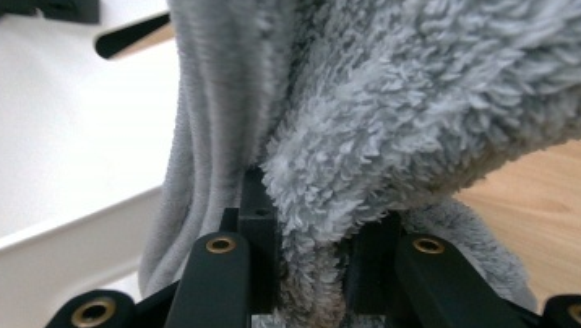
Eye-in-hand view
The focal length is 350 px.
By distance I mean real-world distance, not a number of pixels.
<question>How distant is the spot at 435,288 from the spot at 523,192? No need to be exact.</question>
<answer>23 centimetres.</answer>
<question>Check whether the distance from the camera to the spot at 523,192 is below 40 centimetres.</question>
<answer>Yes.</answer>
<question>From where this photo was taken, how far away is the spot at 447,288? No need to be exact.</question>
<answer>6 centimetres.</answer>
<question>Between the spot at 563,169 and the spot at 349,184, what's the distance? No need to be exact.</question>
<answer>26 centimetres.</answer>
